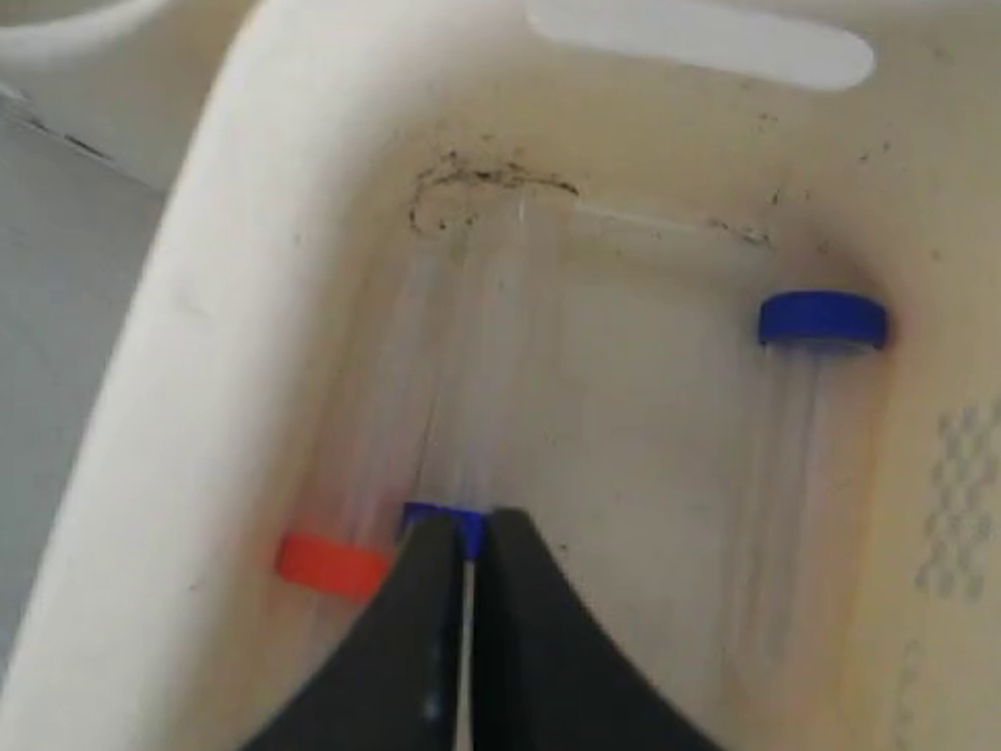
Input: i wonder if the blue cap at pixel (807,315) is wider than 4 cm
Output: no
